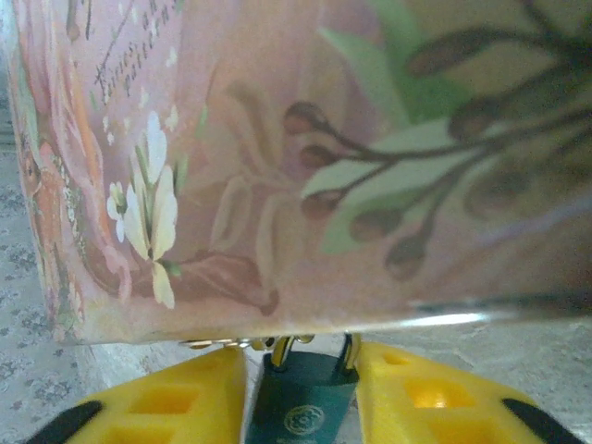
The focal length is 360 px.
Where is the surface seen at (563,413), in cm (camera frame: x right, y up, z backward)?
(7.0, -5.1, -9.5)

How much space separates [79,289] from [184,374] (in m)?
0.057

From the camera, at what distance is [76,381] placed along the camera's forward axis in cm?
60.5

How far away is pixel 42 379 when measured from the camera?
0.580 m

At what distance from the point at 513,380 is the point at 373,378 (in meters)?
0.056

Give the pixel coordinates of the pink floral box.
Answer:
(277,157)

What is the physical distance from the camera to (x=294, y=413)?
0.265 feet

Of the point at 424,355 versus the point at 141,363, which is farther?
the point at 141,363

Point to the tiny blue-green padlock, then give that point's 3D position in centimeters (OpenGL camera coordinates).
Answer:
(301,407), at (0.1, -4.1, -8.0)

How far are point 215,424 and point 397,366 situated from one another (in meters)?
0.038

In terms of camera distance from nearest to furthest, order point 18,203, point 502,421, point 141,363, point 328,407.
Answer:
point 502,421
point 328,407
point 141,363
point 18,203

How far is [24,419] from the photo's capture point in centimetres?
55.0

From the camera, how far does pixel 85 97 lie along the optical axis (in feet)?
0.291

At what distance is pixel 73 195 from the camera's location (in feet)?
0.337

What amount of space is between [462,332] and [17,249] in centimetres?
75.2

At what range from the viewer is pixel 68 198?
0.346 ft

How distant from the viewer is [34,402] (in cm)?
56.4

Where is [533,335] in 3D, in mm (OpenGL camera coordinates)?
(64, -31, -97)
